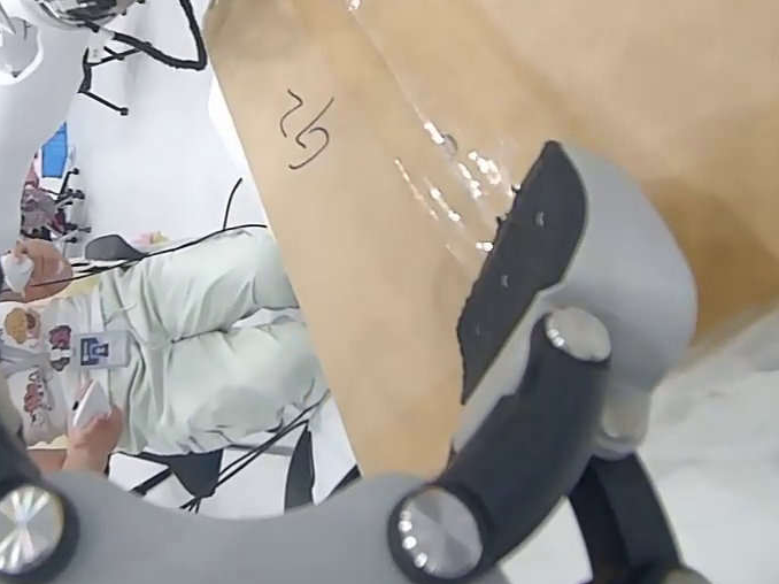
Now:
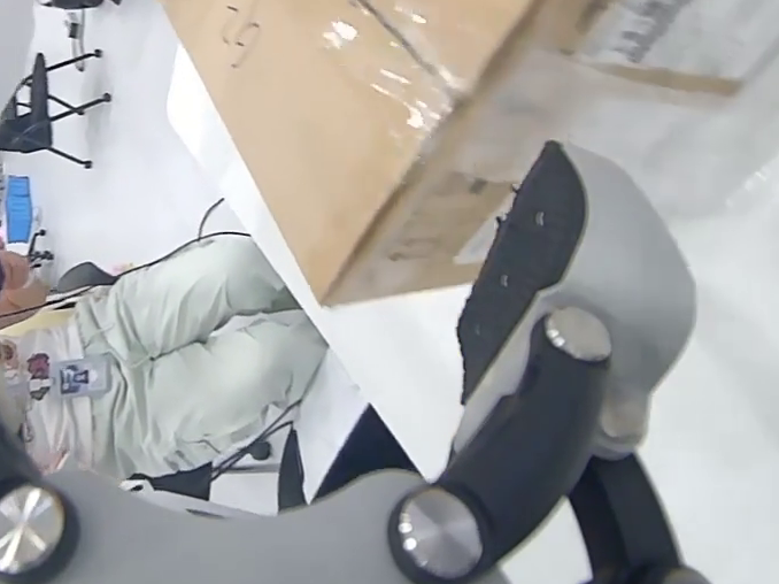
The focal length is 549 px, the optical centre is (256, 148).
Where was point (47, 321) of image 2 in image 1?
[71, 292]
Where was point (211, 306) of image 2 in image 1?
[237, 299]
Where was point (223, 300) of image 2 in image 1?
[249, 295]
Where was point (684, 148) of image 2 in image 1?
out of view
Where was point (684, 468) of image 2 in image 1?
out of view
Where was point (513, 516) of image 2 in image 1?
on the gripper
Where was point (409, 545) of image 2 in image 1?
on the gripper
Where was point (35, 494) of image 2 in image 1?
on the gripper
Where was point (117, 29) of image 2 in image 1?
out of view
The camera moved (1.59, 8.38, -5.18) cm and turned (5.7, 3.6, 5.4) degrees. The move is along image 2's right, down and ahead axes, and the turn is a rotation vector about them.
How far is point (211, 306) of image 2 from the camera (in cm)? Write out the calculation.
Match in image 1: (237, 299)
Lens distortion: small
With the camera's turn undone = (237, 299) rotated by (-5.7, -3.6, -5.4) degrees = (219, 363)
Parallax in y = 363 - 306 = 57 px
Pixels from centre = 363 - 148 = 215 px
Depth = (focal length · move down - pixels from centre · move ahead) / parallax = (549 · 8.38 - 215 · (-5.18)) / 57 = (4600.62 - (-1113.7)) / 57 = 5714.32 / 57 = 100.3 cm
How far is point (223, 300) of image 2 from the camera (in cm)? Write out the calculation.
Match in image 1: (249, 295)
Lens distortion: small
With the camera's turn undone = (249, 295) rotated by (-5.7, -3.6, -5.4) degrees = (231, 357)
Parallax in y = 357 - 300 = 57 px
Pixels from centre = 357 - 148 = 209 px
Depth = (focal length · move down - pixels from centre · move ahead) / parallax = (549 · 8.38 - 209 · (-5.18)) / 57 = (4600.62 - (-1082.62)) / 57 = 5683.24 / 57 = 99.7 cm
